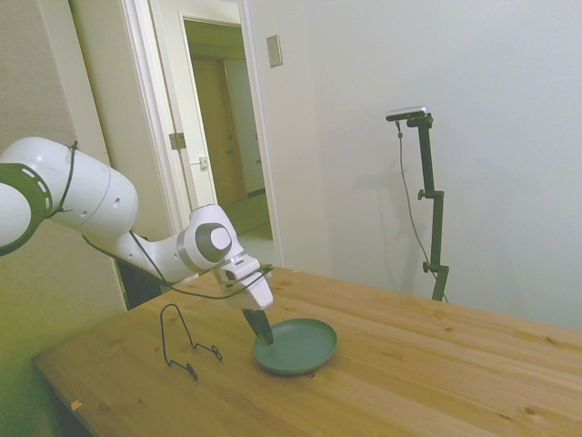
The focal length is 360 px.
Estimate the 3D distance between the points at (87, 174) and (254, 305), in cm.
42.6
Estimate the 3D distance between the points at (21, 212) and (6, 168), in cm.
5.2
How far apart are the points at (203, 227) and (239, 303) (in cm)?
22.8
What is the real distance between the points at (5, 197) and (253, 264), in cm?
47.4
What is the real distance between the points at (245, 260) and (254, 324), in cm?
17.4
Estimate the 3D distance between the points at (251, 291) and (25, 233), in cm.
43.6
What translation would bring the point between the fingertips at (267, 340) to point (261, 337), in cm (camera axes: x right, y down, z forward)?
-1.6, -0.4, 1.3
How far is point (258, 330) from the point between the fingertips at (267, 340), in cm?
3.4
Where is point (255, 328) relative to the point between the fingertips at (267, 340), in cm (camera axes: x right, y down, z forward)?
-2.9, -2.7, 1.1
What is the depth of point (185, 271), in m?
0.731
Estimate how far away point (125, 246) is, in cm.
65.9
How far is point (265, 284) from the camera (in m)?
0.769
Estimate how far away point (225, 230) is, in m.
0.772
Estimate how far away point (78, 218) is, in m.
0.508
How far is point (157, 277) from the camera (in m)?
0.741
